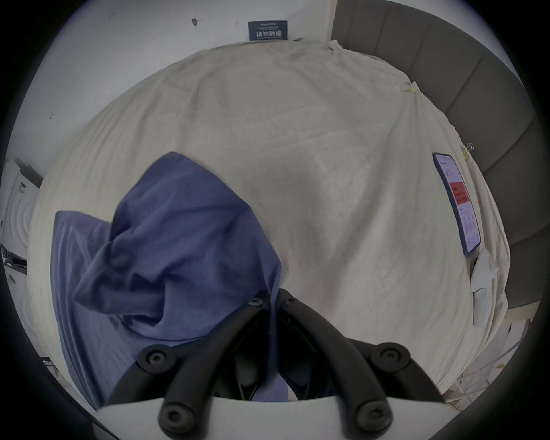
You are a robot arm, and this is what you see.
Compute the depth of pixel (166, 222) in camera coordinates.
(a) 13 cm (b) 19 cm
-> (a) 13 cm
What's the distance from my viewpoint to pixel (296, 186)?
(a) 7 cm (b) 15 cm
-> (b) 15 cm
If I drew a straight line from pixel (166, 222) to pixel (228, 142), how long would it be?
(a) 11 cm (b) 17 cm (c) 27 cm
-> (a) 11 cm
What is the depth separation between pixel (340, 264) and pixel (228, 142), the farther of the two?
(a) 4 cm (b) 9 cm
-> (a) 4 cm
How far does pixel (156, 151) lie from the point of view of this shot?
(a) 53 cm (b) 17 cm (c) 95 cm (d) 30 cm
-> (b) 17 cm
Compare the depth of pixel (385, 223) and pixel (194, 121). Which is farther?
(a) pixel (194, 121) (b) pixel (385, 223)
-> (a) pixel (194, 121)
